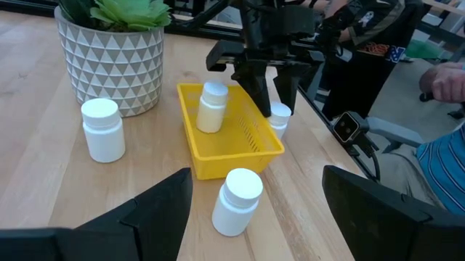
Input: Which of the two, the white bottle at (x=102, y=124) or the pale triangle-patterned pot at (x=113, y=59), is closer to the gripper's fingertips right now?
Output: the white bottle
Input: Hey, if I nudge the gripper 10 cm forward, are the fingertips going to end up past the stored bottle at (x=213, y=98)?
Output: no
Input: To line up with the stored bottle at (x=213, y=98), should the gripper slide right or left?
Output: left
